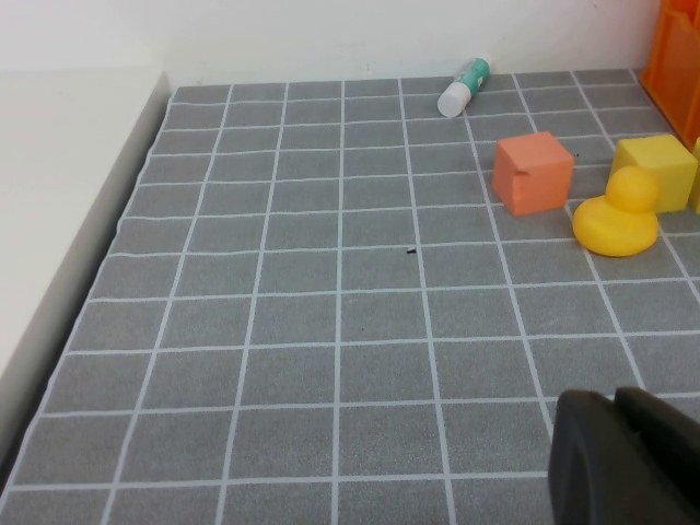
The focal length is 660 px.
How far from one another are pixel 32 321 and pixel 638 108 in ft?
1.467

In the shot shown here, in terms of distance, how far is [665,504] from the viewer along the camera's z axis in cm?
7.6

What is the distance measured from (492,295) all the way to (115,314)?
210 mm

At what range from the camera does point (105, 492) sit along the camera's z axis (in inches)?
11.29

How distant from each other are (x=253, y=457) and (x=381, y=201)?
7.98 inches

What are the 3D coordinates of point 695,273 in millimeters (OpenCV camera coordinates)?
(193, 1, 368)

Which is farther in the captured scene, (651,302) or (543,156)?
(543,156)

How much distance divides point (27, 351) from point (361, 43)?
36.4cm

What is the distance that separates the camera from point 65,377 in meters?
0.337

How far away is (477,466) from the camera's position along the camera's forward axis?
285 millimetres

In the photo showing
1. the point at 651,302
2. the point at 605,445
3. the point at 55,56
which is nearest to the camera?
the point at 605,445

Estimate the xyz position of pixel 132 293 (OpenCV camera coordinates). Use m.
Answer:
(-0.123, 0.013, 0.383)

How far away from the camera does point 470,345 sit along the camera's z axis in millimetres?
337

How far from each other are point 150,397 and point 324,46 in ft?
1.176

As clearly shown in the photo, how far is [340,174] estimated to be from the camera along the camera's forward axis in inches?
18.32

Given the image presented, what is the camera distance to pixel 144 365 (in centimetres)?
34.0

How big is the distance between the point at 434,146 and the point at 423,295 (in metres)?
0.162

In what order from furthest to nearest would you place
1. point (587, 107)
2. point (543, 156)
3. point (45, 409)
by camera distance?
1. point (587, 107)
2. point (543, 156)
3. point (45, 409)

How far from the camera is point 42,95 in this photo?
568mm

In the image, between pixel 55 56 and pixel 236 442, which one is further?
pixel 55 56

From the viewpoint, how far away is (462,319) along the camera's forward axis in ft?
1.154

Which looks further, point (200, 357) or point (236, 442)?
point (200, 357)

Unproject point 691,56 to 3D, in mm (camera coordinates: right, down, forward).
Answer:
(237, -148, 456)
